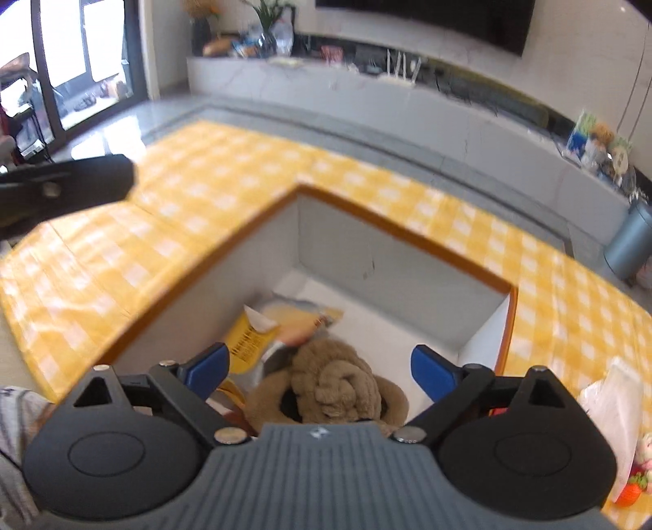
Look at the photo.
Compared with the surface at (234,116), is the surface at (278,345) farther from the camera? Return a boolean. Answer: False
how about the surface at (400,169), is it farther than 67 cm from the camera
Return a boolean. Answer: True
Between the surface at (218,194) and the surface at (296,336), which is at greater depth? Answer: The surface at (218,194).
